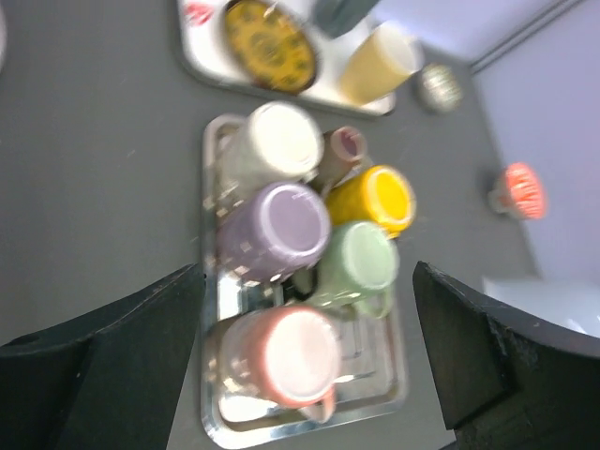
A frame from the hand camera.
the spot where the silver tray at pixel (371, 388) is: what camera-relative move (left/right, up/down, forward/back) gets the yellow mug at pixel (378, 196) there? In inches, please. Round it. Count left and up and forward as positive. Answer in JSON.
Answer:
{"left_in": 0, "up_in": -9, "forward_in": 1}
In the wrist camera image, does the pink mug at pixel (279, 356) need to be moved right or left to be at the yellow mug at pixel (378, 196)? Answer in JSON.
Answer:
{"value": "right"}
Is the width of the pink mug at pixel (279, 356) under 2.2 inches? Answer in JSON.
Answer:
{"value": false}
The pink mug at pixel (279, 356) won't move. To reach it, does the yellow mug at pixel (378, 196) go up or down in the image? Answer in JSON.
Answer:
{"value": "down"}
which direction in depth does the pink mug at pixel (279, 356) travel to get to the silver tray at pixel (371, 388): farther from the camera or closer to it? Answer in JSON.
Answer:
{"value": "farther"}
